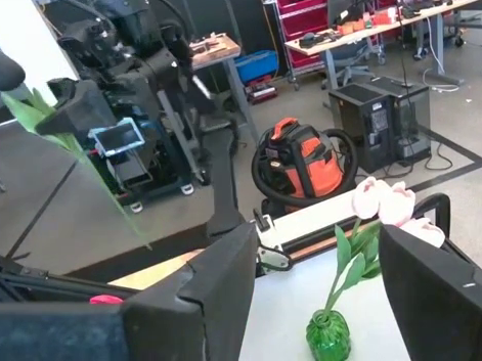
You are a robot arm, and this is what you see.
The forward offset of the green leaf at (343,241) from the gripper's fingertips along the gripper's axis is 23 cm.
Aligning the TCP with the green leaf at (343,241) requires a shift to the right.
